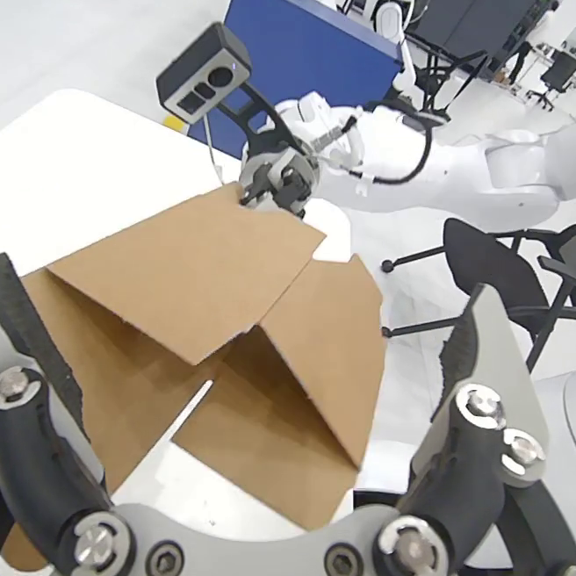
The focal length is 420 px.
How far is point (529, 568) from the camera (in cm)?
6.9
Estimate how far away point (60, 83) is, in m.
2.000
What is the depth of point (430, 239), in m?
2.399
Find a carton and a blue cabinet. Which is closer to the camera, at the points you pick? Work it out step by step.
Carton: at (197, 306), depth ≈ 16.8 cm
Blue cabinet: at (302, 33), depth ≈ 140.4 cm
Compare the depths: 16.8 < 140.4
Closer: carton
